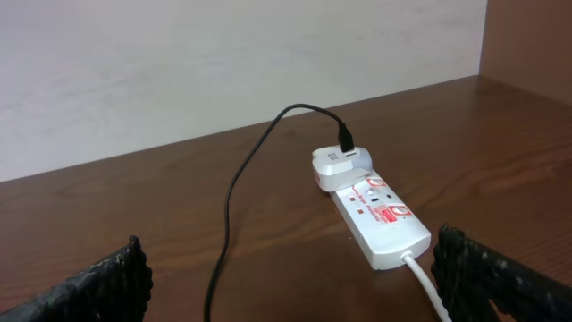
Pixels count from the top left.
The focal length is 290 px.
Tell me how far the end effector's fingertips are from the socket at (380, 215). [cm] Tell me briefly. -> Distance is 23.3 centimetres.
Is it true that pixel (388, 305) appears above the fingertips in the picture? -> No.
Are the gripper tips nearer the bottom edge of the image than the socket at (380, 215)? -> Yes.
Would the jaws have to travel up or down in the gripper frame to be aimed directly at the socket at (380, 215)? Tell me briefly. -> Go down.
